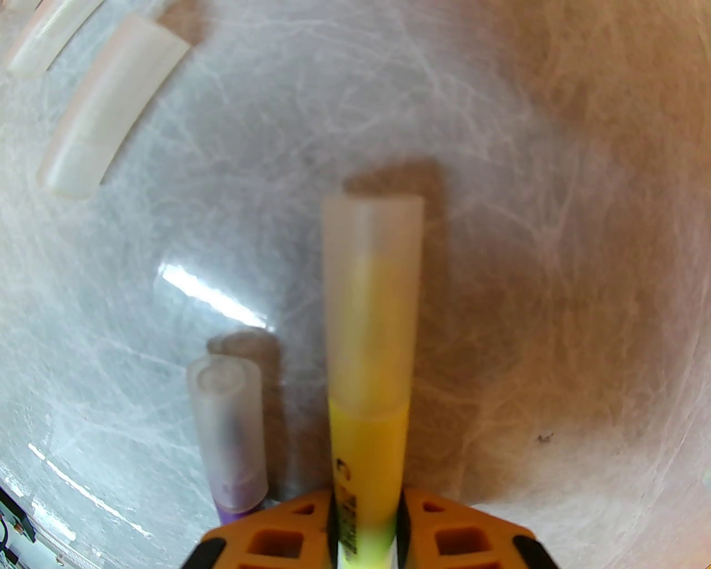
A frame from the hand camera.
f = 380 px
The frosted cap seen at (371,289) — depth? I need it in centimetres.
5.6 centimetres
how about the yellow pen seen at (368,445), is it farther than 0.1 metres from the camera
no
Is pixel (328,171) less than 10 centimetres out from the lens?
yes
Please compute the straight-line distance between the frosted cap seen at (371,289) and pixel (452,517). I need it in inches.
2.1 inches
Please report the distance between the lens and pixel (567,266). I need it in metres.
0.063 metres
